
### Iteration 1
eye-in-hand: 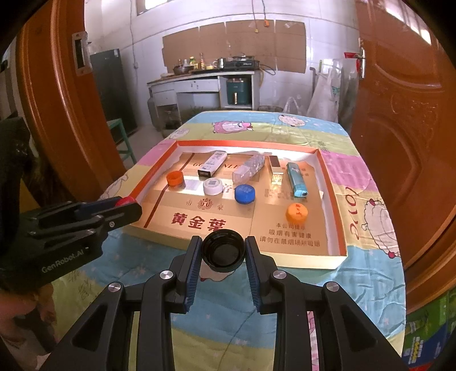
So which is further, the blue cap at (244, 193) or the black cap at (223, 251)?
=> blue cap

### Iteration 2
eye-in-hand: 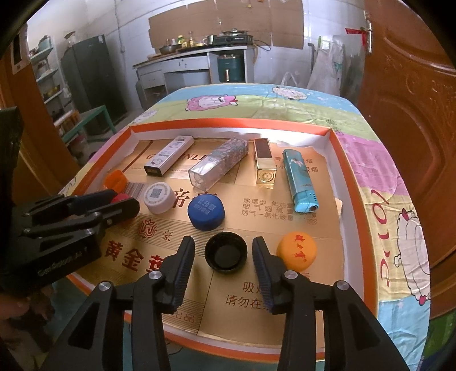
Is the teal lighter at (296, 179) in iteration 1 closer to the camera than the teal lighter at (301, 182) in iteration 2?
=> No
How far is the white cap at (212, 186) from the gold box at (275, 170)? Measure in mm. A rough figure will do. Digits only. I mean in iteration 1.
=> 104
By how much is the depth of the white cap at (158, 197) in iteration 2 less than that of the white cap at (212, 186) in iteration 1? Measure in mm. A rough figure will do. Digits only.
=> 108
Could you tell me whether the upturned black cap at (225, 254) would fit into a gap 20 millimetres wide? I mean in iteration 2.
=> No
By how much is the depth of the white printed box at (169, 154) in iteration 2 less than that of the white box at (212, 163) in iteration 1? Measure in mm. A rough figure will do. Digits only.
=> 115
